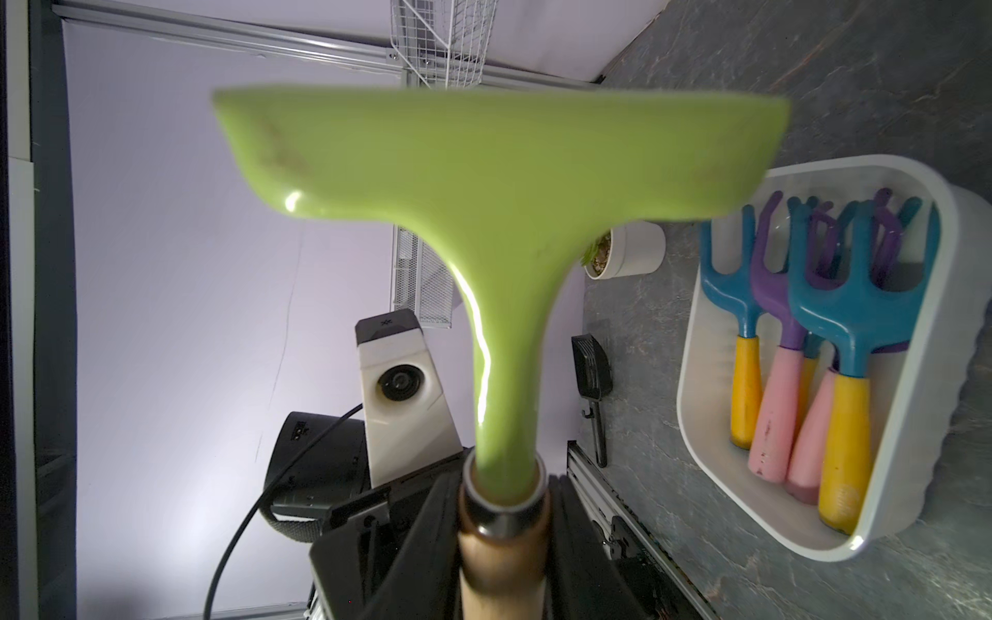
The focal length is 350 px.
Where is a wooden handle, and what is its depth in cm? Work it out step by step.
Position in the image: (745, 390)
Edges: (744, 448), (748, 338)
Span in pixels = √((748 − 744)² + (448 − 338)²) = 110 px
Real span ≈ 9.6 cm
Distance = focal length × real span ÷ span in pixels = 350 × 9.6 ÷ 110 = 30.5 cm
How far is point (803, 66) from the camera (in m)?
0.30
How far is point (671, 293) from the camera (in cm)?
46.5
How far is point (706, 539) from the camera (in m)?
0.39
